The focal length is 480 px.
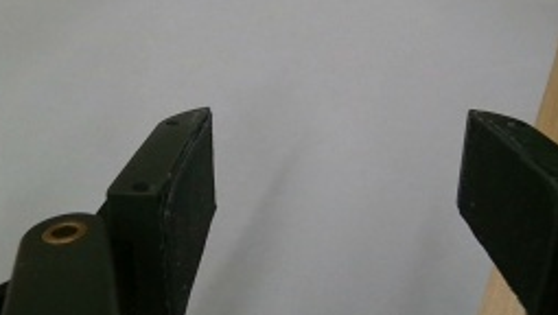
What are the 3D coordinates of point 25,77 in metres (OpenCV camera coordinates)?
(-0.092, -0.029, 0.173)

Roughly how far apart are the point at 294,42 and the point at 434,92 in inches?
2.49

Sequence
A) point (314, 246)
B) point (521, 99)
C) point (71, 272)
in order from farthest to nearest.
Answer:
point (521, 99), point (314, 246), point (71, 272)

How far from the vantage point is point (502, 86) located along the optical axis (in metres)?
0.207

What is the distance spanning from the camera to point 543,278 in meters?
0.075

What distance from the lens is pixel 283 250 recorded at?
16.7 cm

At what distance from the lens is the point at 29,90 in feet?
0.562

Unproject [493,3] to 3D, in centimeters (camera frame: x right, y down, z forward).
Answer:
(10.3, -7.4, 22.3)

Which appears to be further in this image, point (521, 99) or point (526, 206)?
point (521, 99)

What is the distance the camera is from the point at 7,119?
16.7cm

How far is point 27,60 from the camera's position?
0.575ft

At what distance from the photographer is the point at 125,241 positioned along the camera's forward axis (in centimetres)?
7.2

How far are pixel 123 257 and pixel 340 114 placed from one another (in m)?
0.130

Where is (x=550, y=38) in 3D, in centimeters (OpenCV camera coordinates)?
(13.0, -5.7, 22.1)

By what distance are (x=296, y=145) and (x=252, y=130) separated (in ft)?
0.058

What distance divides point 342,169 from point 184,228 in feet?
0.347

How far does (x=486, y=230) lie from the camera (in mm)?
95

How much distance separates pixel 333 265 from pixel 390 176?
0.138 feet

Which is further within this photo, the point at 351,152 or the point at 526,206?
the point at 351,152

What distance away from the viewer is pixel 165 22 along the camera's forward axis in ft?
0.624

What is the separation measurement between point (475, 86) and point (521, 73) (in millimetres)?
26

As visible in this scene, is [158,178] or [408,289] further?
[408,289]

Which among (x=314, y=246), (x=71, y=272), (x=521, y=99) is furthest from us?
(x=521, y=99)
